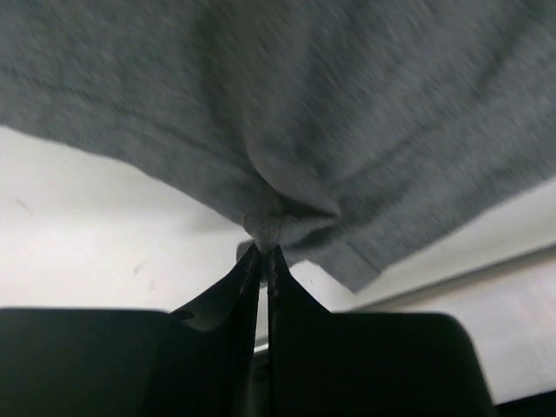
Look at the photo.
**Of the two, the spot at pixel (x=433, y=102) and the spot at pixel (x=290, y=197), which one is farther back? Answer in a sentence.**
Of the spot at pixel (x=433, y=102) and the spot at pixel (x=290, y=197), the camera is farther from the spot at pixel (x=290, y=197).

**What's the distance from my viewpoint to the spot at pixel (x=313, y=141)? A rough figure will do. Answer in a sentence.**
In this image, the depth of the spot at pixel (x=313, y=141) is roughly 15 cm.

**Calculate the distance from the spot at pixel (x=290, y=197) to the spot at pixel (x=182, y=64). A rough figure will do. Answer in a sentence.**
The Euclidean distance from the spot at pixel (x=290, y=197) to the spot at pixel (x=182, y=64) measures 8 cm.

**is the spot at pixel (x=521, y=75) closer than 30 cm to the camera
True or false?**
True.

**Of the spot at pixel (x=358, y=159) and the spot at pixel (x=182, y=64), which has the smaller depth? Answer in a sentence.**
The nearer to the camera, of the spot at pixel (x=358, y=159) and the spot at pixel (x=182, y=64), is the spot at pixel (x=182, y=64).

